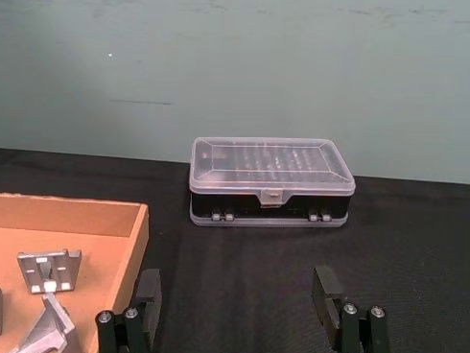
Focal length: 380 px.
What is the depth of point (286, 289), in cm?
31.0
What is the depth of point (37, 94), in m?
0.743
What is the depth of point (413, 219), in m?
0.387
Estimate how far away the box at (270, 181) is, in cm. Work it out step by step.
Physical size ≈ 15.5 cm
Edges: (189, 181), (354, 181)
Size in the image = 354 - 189 = 165 px
Depth = focal length * physical size / size in the image = 380 * 15.5 / 165 = 35.7 cm
